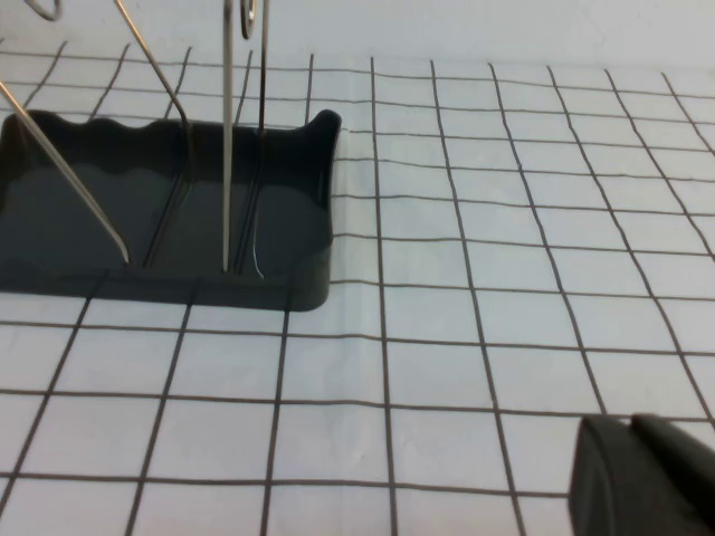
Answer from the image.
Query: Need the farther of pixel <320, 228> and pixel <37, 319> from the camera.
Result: pixel <320, 228>
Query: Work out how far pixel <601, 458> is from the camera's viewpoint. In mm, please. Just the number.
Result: 101
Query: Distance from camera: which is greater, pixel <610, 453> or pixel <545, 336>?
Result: pixel <545, 336>
